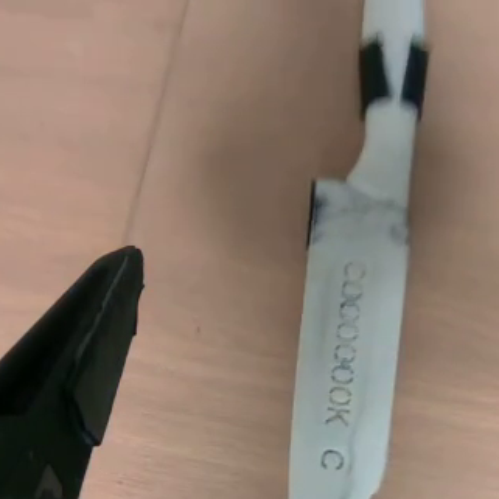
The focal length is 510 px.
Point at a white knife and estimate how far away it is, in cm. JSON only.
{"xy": [359, 246], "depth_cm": 21.7}
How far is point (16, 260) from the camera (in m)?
0.23
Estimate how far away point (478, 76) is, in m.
0.24
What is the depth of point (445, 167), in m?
0.24
